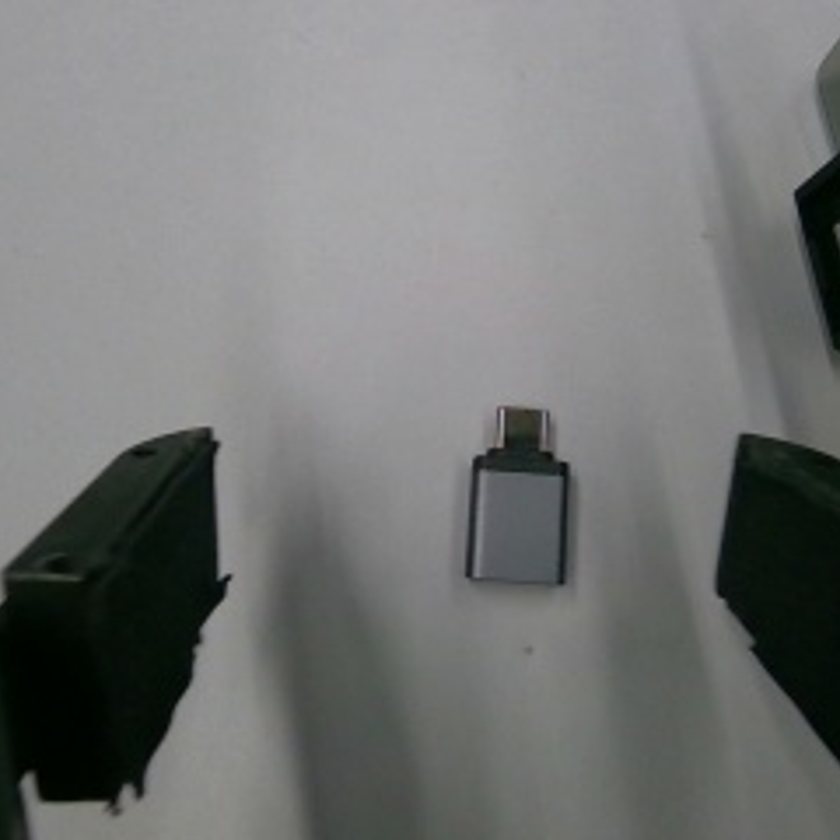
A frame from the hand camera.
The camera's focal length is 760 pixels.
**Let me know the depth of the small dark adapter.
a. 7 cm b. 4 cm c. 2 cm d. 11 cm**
d

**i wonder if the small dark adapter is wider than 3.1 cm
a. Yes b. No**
b

